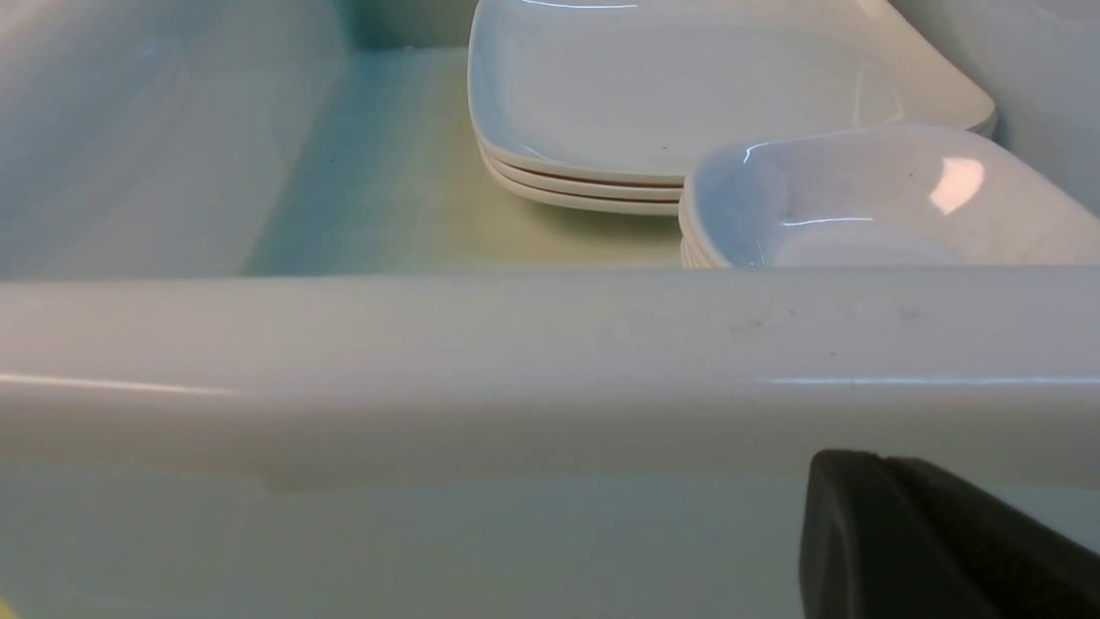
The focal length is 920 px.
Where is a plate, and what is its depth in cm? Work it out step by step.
Position in the image: (634, 74)
Edges: (470, 94), (944, 58)
Size in pixels = √((944 - 470)² + (94 - 58)²) = 475 px
Actual size ≈ 23.3 cm
Depth = focal length × actual size / size in pixels = 920 × 23.3 / 475 = 45.1 cm
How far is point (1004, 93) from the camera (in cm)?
40.4
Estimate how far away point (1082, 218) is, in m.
0.29
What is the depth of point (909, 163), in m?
0.34
